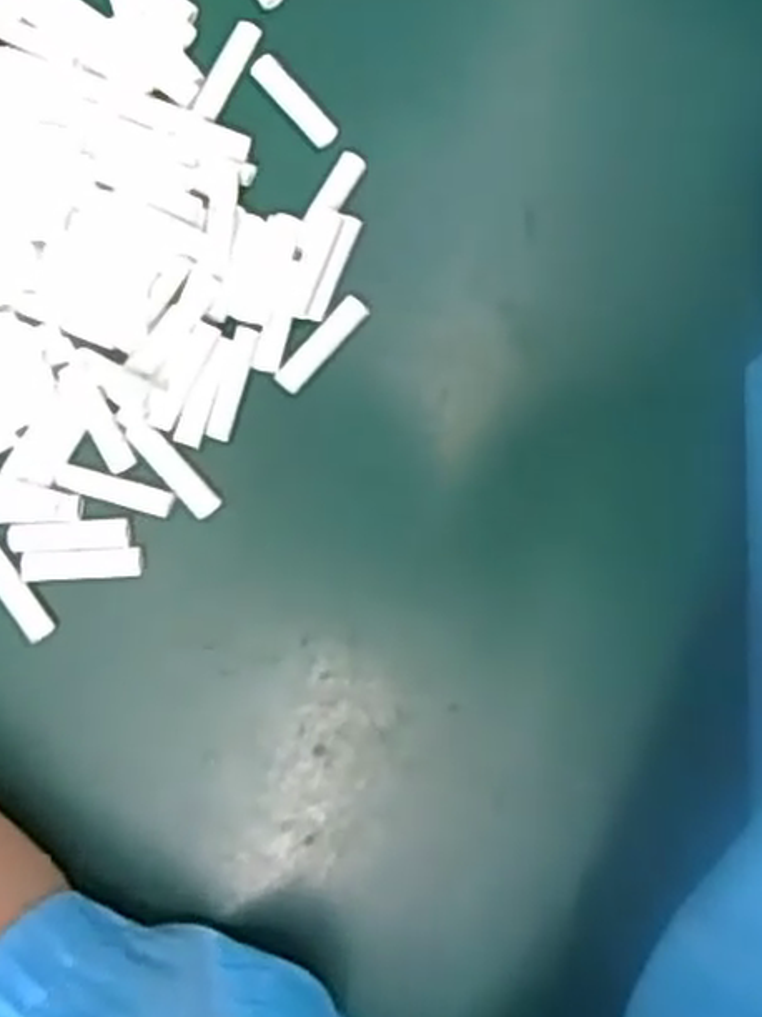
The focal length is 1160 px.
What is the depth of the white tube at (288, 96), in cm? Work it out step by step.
Endpoints: (255, 60), (332, 143)
True size ≈ 2.3 cm
Size in pixels = √((332 − 255)² + (143 − 60)²) = 113 px
Depth = focal length × true size ÷ size in pixels = 1160 × 2.3 ÷ 113 = 23.6 cm
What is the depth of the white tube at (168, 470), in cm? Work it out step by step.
Endpoints: (132, 422), (212, 515)
True size ≈ 2.4 cm
Size in pixels = √((212 − 132)² + (515 − 422)²) = 123 px
Depth = focal length × true size ÷ size in pixels = 1160 × 2.4 ÷ 123 = 22.6 cm
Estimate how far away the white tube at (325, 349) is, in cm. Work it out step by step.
Endpoints: (362, 302), (281, 389)
True size ≈ 2.4 cm
Size in pixels = √((362 − 281)² + (389 − 302)²) = 119 px
Depth = focal length × true size ÷ size in pixels = 1160 × 2.4 ÷ 119 = 23.4 cm
